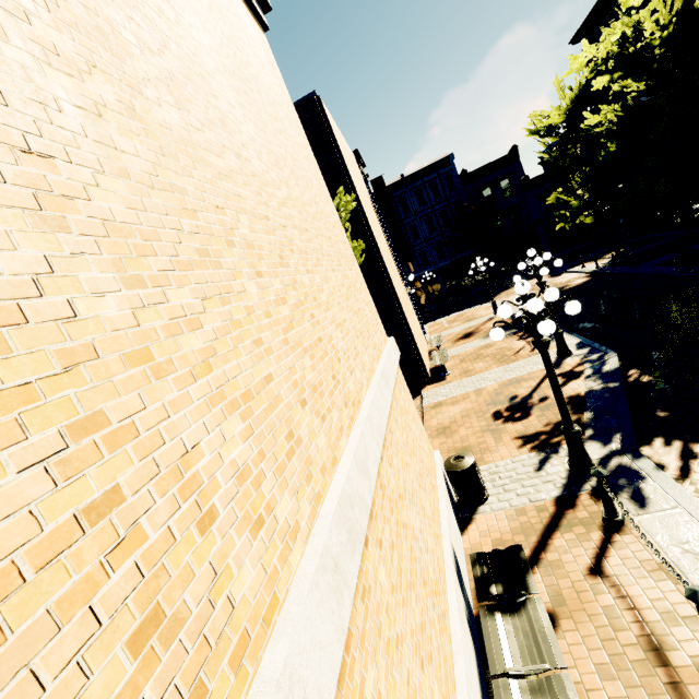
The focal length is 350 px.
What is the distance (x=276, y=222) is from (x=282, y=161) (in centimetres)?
146

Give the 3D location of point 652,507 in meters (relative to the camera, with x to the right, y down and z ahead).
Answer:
(4.50, 2.34, 5.19)

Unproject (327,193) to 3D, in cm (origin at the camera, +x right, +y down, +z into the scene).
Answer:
(-41, -283, 635)

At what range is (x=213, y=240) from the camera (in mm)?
2062

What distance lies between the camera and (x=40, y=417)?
924 mm

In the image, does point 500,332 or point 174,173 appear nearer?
point 174,173

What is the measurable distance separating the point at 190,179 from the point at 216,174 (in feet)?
1.34

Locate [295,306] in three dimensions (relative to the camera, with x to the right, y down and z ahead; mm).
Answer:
(-451, -360, 2918)

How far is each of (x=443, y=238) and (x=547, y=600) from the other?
120 ft

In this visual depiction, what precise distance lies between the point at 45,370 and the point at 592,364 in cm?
1222

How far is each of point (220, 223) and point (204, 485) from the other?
1.60 metres

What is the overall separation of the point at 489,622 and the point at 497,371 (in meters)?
9.65

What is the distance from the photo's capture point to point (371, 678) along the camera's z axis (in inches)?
78.2

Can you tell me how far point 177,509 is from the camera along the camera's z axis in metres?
1.21

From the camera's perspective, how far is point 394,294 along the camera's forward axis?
13953 millimetres

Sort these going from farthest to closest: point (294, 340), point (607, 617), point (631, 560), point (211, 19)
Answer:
point (631, 560), point (607, 617), point (211, 19), point (294, 340)

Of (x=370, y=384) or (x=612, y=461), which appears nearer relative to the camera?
(x=370, y=384)

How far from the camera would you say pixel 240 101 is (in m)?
3.51

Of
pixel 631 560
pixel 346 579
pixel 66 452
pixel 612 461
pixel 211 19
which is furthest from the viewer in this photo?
pixel 612 461

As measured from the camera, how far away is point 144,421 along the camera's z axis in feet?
3.97

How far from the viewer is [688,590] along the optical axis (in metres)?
3.30

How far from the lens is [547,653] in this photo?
3508 mm

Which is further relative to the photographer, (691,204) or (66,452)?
(691,204)
